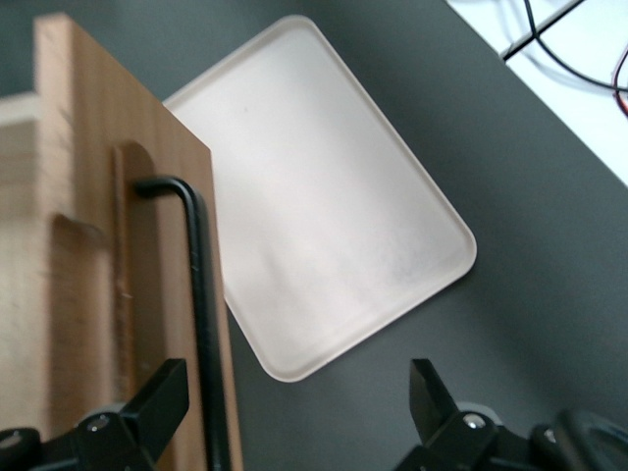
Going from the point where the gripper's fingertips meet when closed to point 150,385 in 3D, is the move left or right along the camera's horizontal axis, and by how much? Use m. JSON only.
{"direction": "left", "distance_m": 0.044}

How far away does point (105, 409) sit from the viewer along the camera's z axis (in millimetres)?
115

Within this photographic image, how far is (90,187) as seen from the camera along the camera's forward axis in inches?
6.23

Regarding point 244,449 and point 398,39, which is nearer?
point 244,449

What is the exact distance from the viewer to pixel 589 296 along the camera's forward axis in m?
0.39

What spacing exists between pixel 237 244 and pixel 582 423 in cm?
40.0

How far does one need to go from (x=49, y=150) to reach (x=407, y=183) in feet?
1.16

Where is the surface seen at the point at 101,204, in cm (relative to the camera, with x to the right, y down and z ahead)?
(-9.4, -1.4, 16.3)

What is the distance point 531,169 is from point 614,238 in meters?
0.11

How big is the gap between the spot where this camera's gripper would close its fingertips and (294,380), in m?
0.29

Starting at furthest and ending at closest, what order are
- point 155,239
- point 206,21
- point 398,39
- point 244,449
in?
point 206,21, point 398,39, point 244,449, point 155,239

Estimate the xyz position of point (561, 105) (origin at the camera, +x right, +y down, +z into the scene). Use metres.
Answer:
(0.277, -0.149, 0.426)

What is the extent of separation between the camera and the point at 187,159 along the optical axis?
0.25 meters

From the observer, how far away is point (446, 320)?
40.7 centimetres

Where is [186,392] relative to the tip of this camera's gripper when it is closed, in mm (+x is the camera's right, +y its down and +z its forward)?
(-40, 6, -13)

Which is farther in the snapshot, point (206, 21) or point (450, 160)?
point (206, 21)

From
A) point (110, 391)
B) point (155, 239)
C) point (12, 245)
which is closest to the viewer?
point (110, 391)

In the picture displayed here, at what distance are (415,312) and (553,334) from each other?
14.1 centimetres

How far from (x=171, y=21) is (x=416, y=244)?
44.8cm

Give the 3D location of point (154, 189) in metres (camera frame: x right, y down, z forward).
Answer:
(-0.080, -0.022, 0.183)

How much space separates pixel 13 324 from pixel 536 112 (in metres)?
0.52

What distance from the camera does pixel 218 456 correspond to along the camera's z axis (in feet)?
0.49

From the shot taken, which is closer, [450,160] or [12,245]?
[12,245]

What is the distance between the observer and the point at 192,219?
0.18 meters

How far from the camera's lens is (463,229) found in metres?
0.42

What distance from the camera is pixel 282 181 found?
0.46 m

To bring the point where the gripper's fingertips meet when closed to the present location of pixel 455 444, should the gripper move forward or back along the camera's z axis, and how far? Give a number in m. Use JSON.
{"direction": "back", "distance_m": 0.068}
